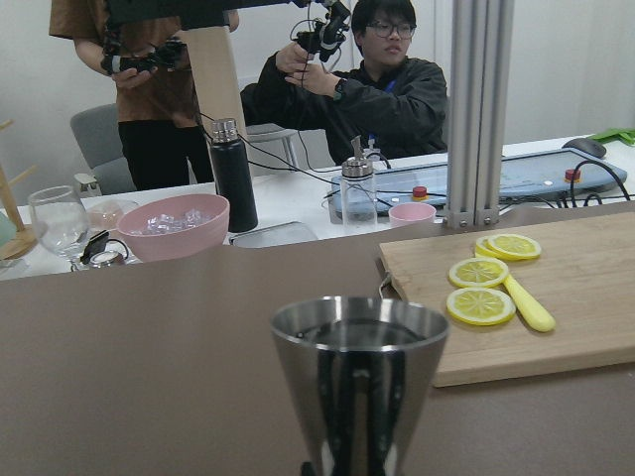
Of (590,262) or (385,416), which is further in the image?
(590,262)

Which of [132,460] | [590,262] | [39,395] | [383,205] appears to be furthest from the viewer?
[383,205]

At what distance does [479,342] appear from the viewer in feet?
1.29

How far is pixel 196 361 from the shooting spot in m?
0.44

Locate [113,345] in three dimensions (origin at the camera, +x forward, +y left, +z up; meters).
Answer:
(0.475, 0.210, -0.108)

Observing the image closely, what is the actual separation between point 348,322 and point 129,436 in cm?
23.4

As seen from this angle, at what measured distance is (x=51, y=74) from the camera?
229.9 cm

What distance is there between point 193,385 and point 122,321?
0.15 m

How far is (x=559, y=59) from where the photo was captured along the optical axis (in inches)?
97.40

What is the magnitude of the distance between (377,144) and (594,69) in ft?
5.63

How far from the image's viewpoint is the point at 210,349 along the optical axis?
17.84 inches

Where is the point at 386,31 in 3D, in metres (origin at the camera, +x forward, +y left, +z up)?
(1.405, -0.208, 0.638)

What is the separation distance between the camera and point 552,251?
518mm

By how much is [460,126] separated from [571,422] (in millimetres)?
361

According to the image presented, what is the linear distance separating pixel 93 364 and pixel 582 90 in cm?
286.2

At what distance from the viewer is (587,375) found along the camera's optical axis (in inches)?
14.50

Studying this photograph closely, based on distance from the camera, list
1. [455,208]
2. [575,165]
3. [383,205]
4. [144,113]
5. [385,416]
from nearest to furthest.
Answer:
[385,416] < [455,208] < [383,205] < [575,165] < [144,113]

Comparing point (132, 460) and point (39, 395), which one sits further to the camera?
point (39, 395)

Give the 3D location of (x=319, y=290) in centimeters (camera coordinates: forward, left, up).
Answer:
(53.0, -0.2, -5.7)

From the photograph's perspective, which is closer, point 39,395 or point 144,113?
point 39,395

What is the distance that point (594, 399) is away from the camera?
34.6cm

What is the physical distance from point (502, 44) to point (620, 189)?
0.58m

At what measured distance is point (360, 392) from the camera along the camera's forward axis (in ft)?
0.54
